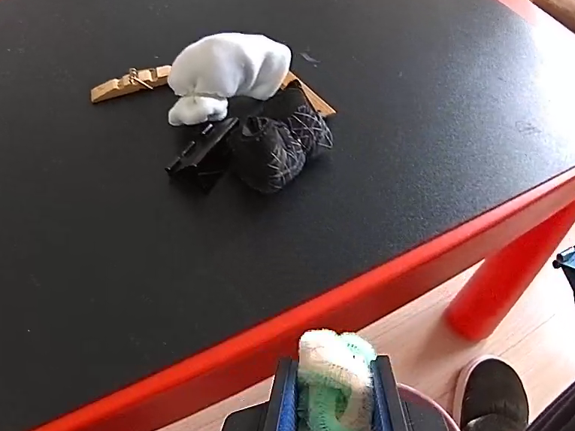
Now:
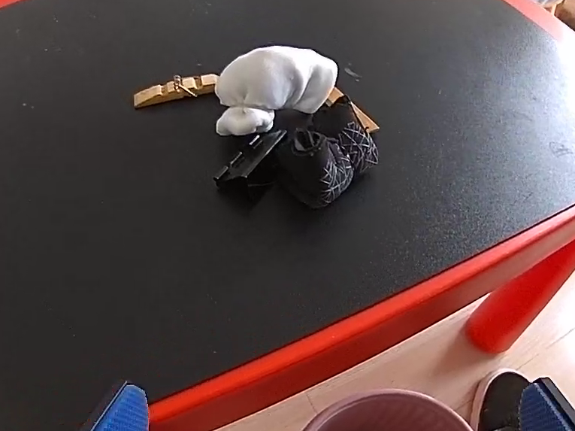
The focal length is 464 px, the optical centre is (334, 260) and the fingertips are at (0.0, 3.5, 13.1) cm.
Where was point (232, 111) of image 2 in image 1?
[184, 101]
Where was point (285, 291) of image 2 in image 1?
[237, 279]
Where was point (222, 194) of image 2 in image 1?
[174, 184]
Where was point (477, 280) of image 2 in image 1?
[438, 263]
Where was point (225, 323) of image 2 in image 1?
[178, 313]
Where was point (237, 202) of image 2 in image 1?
[189, 191]
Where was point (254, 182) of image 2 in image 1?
[204, 170]
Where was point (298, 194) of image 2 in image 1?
[248, 180]
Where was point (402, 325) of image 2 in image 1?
[359, 309]
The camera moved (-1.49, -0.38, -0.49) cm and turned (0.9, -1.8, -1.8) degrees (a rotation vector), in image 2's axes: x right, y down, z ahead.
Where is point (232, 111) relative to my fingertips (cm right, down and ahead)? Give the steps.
Match in image 1: (184, 101)
Lens distortion: too large to triangulate
Depth ≈ 23.5 cm
Right of the camera ≈ -5.4 cm
Down from the camera ≈ -8.0 cm
Offset = (right, down, depth) - fingertips = (-5.4, -8.0, 23.5) - (0.0, 3.5, 13.1) = (-5.4, -11.5, 10.4) cm
Between the fingers? no
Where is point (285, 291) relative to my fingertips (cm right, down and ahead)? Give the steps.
Match in image 1: (237, 279)
Lens distortion: small
With the camera's turn undone = (237, 279) rotated by (-0.9, 1.8, 1.8) degrees = (251, 283)
Shift in x = 251 - 285 = -34 px
Pixels from centre = 251 - 334 = -83 px
Depth = (focal length · move right - pixels from centre · move ahead) / shift = (464 · (-1.49) - (-83) · (-0.49)) / (-34) = (-691.36 - 40.67) / (-34) = -732.03 / (-34) = 21.5 cm
Right of the camera = (x - centre x) · depth / focal length = (285 - 334) · 21.5 / 464 = -2.3 cm
Down from the camera = (y - centre y) · depth / focal length = (291 - 260) · 21.5 / 464 = 1.4 cm
Offset = (right, down, depth) - fingertips = (-2.3, 1.4, 21.5) - (0.0, 3.5, 13.1) = (-2.3, -2.1, 8.4) cm
Between the fingers? no
